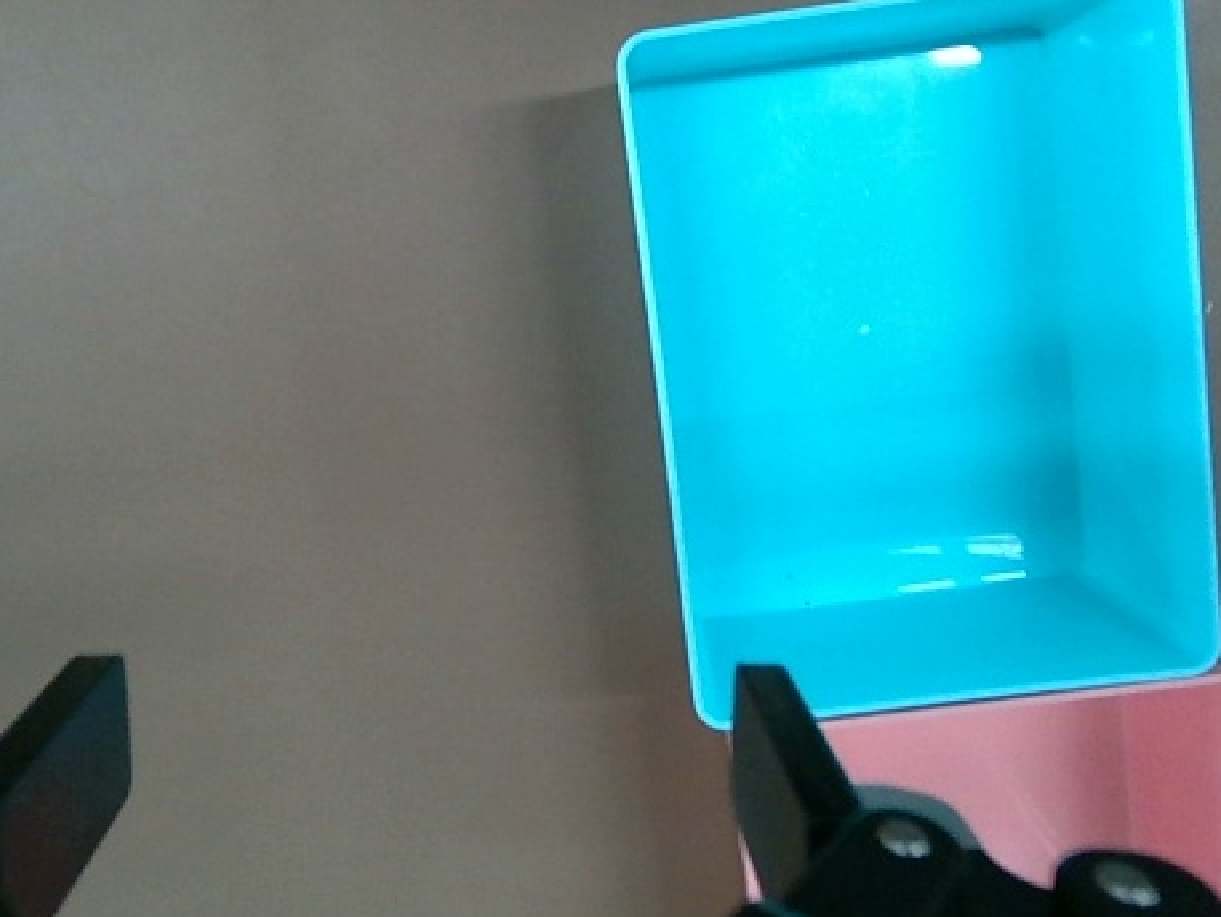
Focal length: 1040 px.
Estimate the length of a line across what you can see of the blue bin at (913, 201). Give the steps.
Physical span ~ 25.1 cm
Edge pixels: (657, 376), (1200, 315)
Span in pixels = sqrt((1200 - 657)**2 + (376 - 315)**2) = 546 px
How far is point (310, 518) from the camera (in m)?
0.574
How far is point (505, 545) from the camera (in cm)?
57.2
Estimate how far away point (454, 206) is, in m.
0.553
